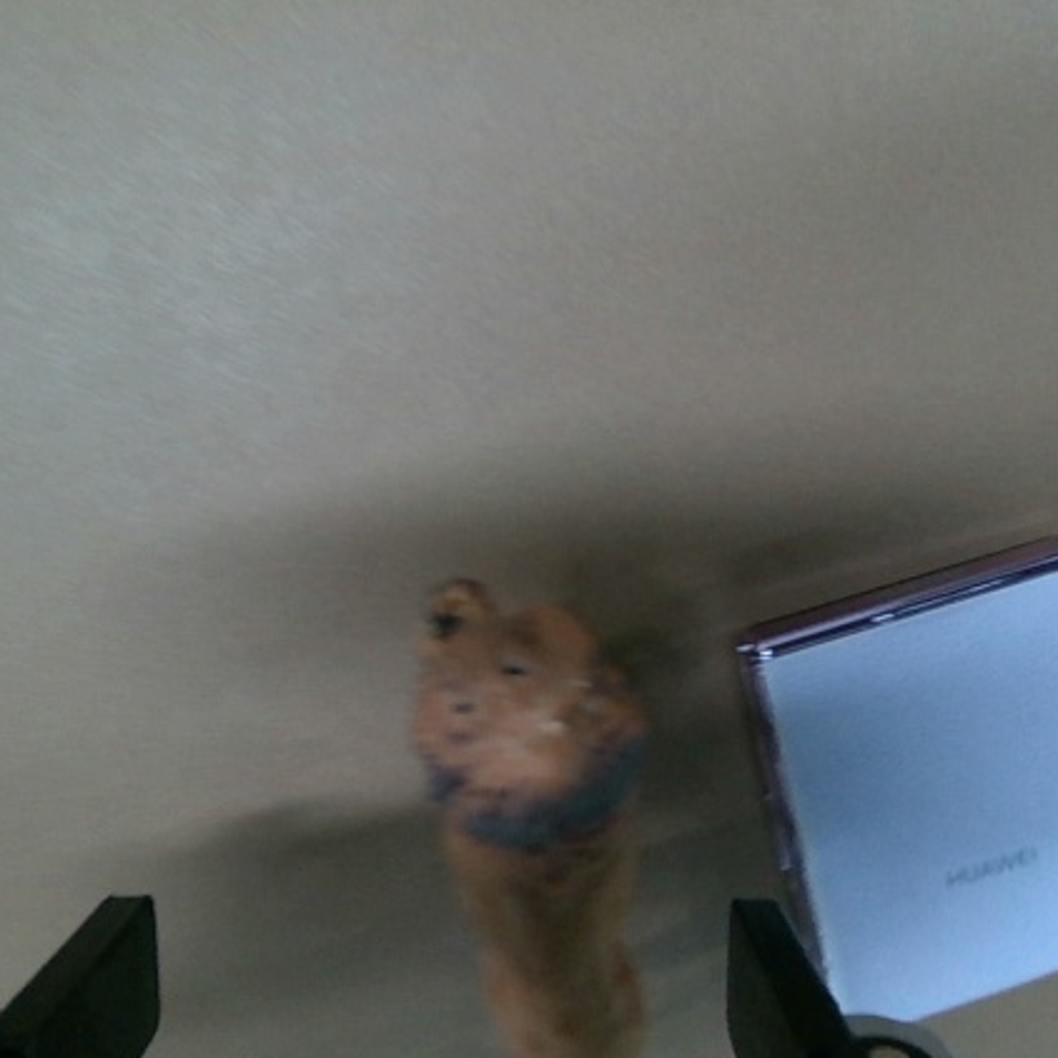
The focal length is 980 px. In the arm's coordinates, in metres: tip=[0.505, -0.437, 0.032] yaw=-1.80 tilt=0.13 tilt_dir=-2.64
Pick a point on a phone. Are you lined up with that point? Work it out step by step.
Phone: pixel (961, 783)
Spot straight below the gripper: (440, 818)
Offset right in the image ≈ 0.105 m
Offset up in the image ≈ 0.007 m
Image right, in the arm's axes = (cos(yaw), sin(yaw)) = (cos(-1.80), sin(-1.80)) = (-0.227, -0.974)
Image up, in the arm's axes = (-sin(yaw), cos(yaw)) = (0.974, -0.227)
Move = offset right × image right + offset up × image up = 0.105 × (-0.227, -0.974) + 0.007 × (0.974, -0.227) = (-0.017, -0.104) m
Goal = tip + move = (0.505, -0.437) + (-0.017, -0.104) = (0.488, -0.541) m
Length of the move = √((-0.017)² + (-0.104)²) = 0.105 m
Lined up (within 0.02 m)? 0.105 ≥ 0.02, so no
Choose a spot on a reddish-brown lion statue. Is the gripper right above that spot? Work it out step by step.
Reddish-brown lion statue: pixel (540, 868)
Spot straight below the gripper: (440, 818)
Offset right in the image ≈ 0.015 m
Offset up in the image ≈ 0.017 m (measured parallel to the ground, though from here the point appears below the landing spot)
Image right, in the arm's axes = (cos(yaw), sin(yaw)) = (cos(-1.80), sin(-1.80)) = (-0.227, -0.974)
Image up, in the arm's axes = (-sin(yaw), cos(yaw)) = (0.974, -0.227)
Move = offset right × image right + offset up × image up = 0.015 × (-0.227, -0.974) + 0.017 × (0.974, -0.227) = (0.013, -0.018) m
Goal = tip + move = (0.505, -0.437) + (0.013, -0.018) = (0.518, -0.455) m
Length of the move = √(0.013² + (-0.018)²) = 0.022 m
Lined up (within 0.02 m)? 0.022 ≥ 0.02, so no
